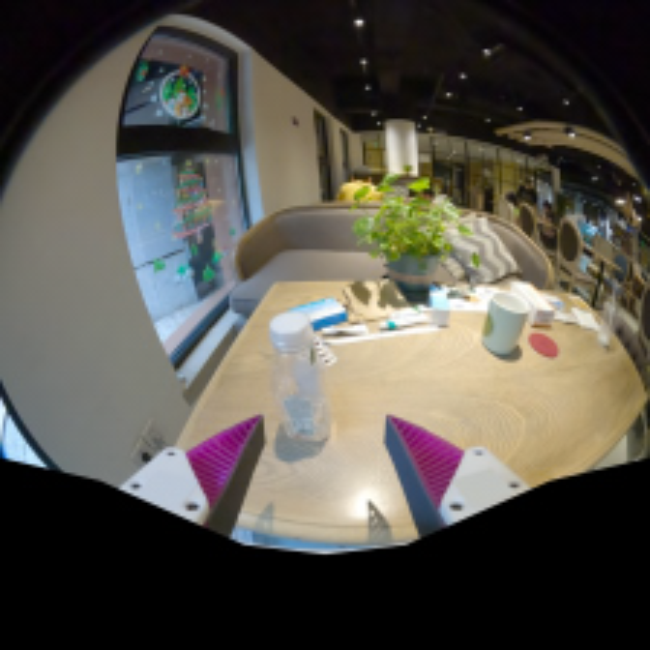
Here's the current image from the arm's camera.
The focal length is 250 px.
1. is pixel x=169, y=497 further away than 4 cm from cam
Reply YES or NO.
YES.
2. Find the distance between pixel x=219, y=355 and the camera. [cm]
Around 118.2 cm.
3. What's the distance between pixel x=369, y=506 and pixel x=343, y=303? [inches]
Around 16.6 in.
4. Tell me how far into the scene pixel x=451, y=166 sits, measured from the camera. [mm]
Around 4714 mm.
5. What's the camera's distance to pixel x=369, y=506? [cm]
Around 21.5 cm.
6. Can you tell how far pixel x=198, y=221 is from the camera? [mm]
Around 1189 mm.
